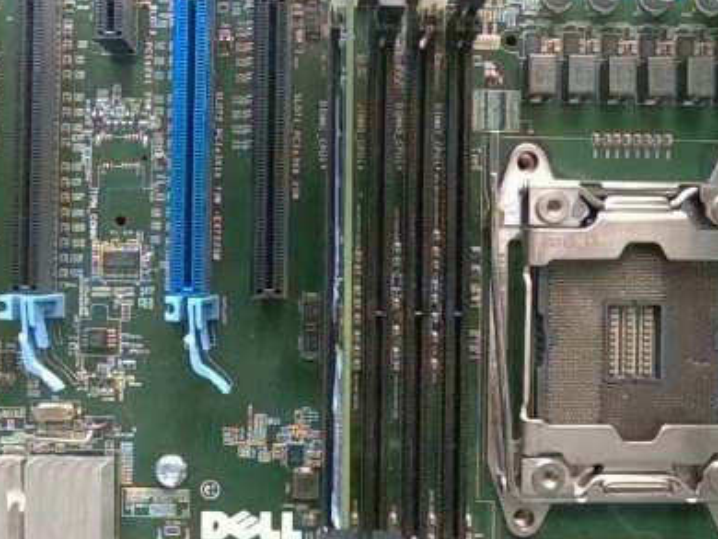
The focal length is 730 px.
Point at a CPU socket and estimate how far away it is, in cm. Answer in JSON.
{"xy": [636, 354], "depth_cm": 19.2}
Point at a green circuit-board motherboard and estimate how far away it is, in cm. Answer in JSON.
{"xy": [214, 102], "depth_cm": 19.3}
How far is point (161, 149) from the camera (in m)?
0.193
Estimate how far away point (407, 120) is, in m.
0.191
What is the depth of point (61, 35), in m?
0.193
